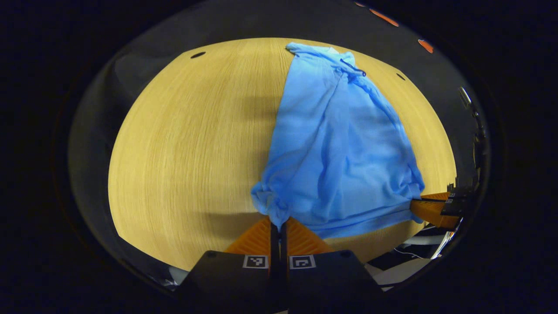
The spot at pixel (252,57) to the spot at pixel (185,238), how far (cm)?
About 45.3 centimeters, straight-line.
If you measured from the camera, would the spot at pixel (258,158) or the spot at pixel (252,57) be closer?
Closer: the spot at pixel (258,158)
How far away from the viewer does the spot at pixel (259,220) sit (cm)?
Close to 14.9 centimeters.
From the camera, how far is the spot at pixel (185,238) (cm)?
It's 13.0 centimeters away.
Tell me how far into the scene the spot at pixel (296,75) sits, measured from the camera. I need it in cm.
About 23.1 centimeters.
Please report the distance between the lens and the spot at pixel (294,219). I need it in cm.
12.8 centimeters, roughly.
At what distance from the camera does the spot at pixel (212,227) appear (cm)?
About 14.1 centimeters.
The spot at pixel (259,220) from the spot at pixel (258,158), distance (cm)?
Around 8.5 centimeters.
